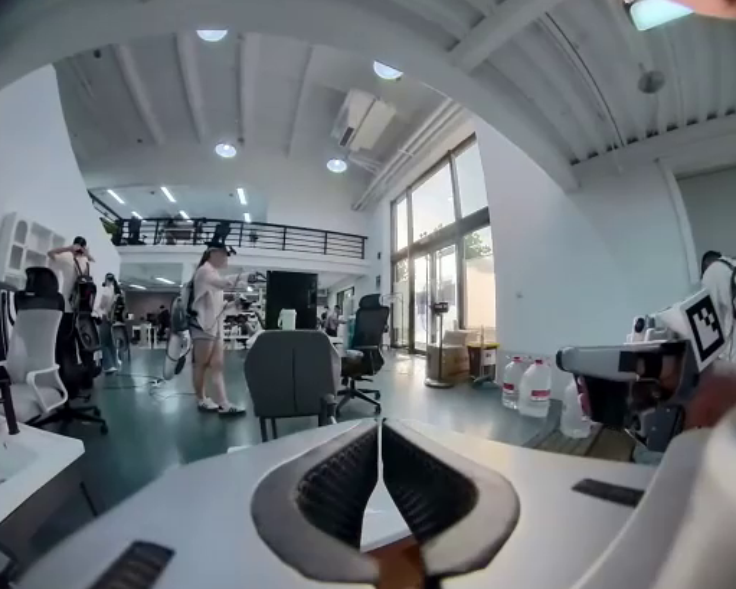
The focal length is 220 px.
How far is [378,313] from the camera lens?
2244mm

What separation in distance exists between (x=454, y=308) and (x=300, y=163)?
6372 mm

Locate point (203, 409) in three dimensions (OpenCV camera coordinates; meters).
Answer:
(-1.558, 1.066, 1.617)

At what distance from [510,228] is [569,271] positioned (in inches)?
40.82

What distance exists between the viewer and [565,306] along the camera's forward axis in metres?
1.94

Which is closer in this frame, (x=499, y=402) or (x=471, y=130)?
(x=499, y=402)

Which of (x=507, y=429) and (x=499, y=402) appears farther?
(x=499, y=402)

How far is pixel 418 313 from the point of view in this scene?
4953 millimetres

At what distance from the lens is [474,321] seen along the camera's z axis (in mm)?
3541

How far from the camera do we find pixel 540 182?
2.19 meters

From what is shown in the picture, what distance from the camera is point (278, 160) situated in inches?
239.10

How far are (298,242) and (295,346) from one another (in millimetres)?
6100

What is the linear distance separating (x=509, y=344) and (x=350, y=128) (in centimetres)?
486.5

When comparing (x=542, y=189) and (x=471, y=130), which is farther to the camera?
(x=471, y=130)

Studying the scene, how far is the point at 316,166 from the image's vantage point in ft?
21.32

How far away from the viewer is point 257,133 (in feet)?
16.51

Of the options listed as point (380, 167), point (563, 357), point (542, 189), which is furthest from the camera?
point (380, 167)

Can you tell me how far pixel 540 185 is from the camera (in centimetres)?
219.2

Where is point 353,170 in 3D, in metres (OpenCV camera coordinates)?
(-0.490, -4.100, 6.676)

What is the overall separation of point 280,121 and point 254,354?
655.9cm

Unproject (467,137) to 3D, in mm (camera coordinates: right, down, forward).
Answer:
(2034, -3305, 3750)

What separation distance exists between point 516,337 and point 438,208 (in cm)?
327.5

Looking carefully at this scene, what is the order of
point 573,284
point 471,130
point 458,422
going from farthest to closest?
1. point 471,130
2. point 573,284
3. point 458,422
